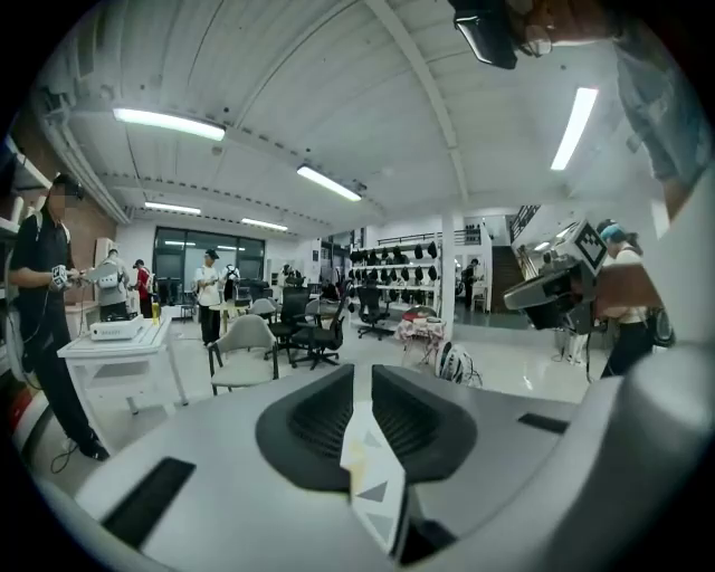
Q1. Taking depth into account, what's the distance between the spot at <283, 199> and the spot at <382, 149>?
A1. 2.43 m

Q2. Taking depth into account, what's the distance between the spot at <437, 172> and the spot at <379, 160>?
A2. 1.01 m

Q3. Taking depth into account, what's the distance between the spot at <230, 368> and the spot at <453, 284>?
A3. 3.72 m

Q4. What's the difference between how far the spot at <453, 284> is and how far the spot at <437, 172> is from the camera?
A4. 0.90 m

Q5. Tell me the distance from the viewpoint to the spot at <283, 199>.
A5. 3.30 m

Q6. Compute the depth of the spot at <230, 368> in camera coordinates.
A6. 1.02 m

Q7. Is it the spot at <382, 149> or the spot at <426, 173> that's closer to the camera?
A7. the spot at <382, 149>

